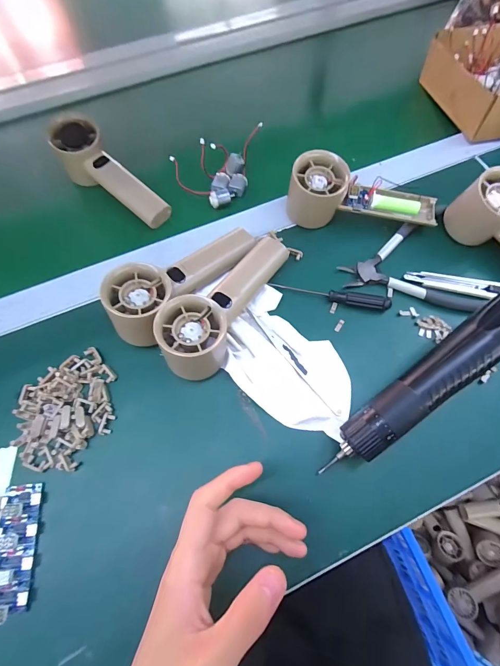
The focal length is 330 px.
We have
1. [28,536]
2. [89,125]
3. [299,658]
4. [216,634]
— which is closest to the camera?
[216,634]

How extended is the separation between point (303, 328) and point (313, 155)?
6.78 inches

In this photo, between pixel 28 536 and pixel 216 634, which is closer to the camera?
pixel 216 634

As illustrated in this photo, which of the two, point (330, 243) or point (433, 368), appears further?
point (330, 243)

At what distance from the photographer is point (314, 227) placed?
36.5 centimetres

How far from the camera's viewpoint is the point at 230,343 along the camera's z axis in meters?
0.308

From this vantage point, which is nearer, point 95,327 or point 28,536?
point 28,536

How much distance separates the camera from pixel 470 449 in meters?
0.275

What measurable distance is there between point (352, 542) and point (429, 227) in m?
0.320

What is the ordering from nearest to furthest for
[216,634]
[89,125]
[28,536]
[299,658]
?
[216,634], [28,536], [299,658], [89,125]

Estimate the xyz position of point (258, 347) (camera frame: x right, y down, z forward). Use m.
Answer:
(0.008, 0.014, 0.307)

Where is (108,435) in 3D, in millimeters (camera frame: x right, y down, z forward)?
(-124, 89, 287)

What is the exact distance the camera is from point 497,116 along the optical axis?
37.1cm

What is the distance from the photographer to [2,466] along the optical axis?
0.894 feet

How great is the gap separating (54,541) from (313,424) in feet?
0.751

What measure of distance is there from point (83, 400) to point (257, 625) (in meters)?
0.215

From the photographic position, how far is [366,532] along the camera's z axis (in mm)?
258

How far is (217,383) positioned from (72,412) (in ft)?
0.417

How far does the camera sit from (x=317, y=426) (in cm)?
28.5

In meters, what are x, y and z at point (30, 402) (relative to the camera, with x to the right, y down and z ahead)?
(-0.193, 0.061, 0.290)

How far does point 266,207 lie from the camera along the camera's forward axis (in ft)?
1.251

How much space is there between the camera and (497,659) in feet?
2.151

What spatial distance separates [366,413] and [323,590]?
0.711ft
